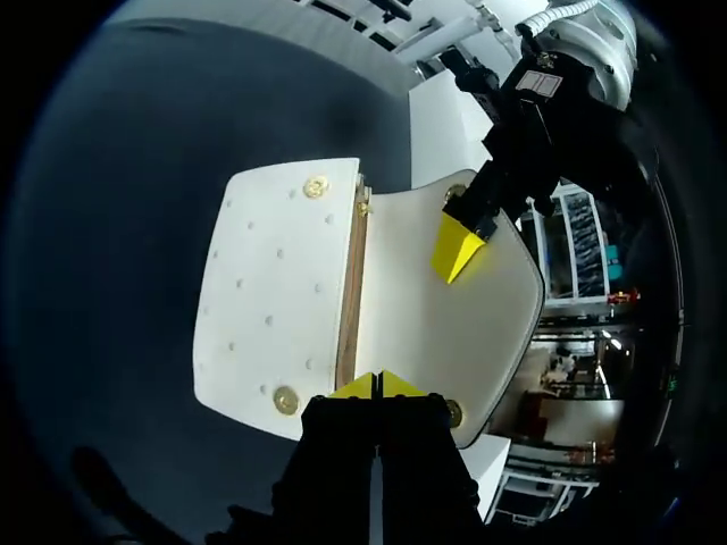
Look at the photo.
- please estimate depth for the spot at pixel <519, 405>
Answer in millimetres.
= 2868
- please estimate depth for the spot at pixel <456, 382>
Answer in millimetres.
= 132
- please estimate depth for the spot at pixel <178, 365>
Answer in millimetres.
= 176
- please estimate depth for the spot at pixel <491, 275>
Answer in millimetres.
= 133
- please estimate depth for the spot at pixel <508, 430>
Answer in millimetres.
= 2842
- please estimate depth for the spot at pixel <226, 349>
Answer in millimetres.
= 171
